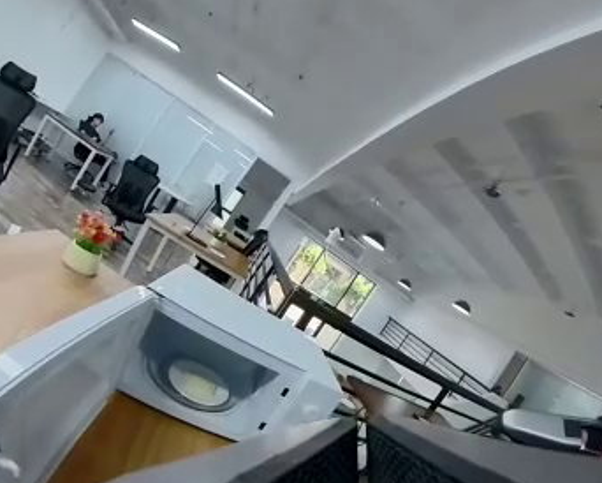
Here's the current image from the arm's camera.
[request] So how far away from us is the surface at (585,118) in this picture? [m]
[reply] ~1.43 m
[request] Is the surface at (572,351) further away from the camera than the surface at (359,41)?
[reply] yes
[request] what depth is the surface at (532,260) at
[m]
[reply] ~3.47 m
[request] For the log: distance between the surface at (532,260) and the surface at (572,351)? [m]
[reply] ~2.46 m
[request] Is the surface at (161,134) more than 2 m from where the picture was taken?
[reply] yes
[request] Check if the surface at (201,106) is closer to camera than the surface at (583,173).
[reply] no
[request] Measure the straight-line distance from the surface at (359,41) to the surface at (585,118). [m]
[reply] ~2.45 m
